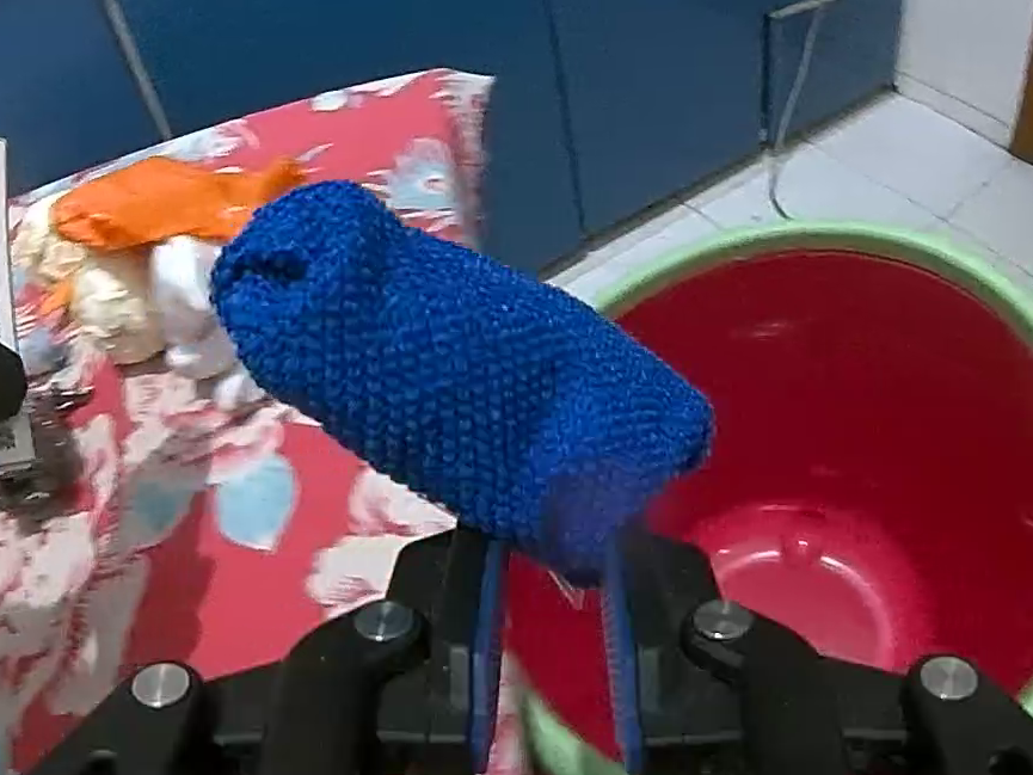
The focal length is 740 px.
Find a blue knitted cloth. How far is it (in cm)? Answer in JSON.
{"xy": [474, 382], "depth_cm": 9.0}
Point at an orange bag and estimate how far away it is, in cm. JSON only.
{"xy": [155, 198], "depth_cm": 25.6}
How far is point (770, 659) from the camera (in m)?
0.071
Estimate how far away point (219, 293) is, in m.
0.084
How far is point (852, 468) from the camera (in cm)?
40.2
